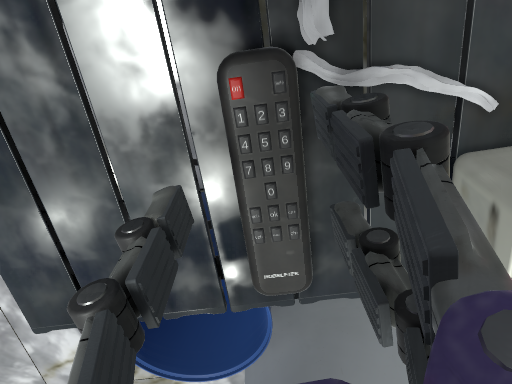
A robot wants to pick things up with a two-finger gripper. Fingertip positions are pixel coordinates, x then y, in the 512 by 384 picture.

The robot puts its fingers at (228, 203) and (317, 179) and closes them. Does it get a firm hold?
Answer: Yes

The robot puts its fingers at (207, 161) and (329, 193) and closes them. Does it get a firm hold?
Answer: Yes

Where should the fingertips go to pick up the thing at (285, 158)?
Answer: [[220, 191], [322, 178]]

